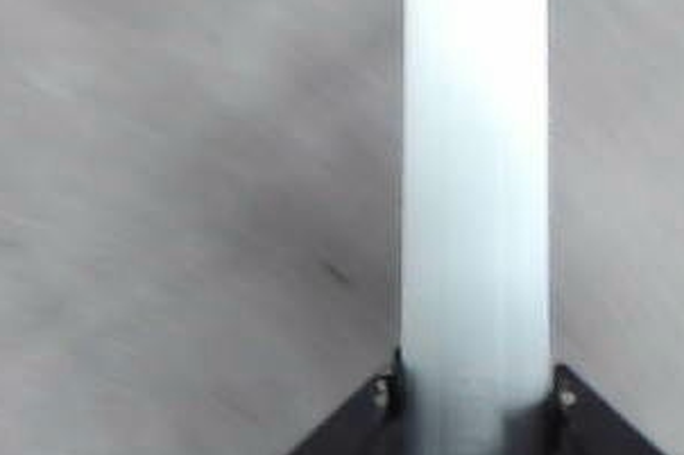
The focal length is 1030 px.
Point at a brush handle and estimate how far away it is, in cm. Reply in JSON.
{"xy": [474, 105], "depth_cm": 11.5}
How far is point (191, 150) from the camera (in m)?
0.36
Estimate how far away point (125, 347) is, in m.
0.34
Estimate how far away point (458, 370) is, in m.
0.12
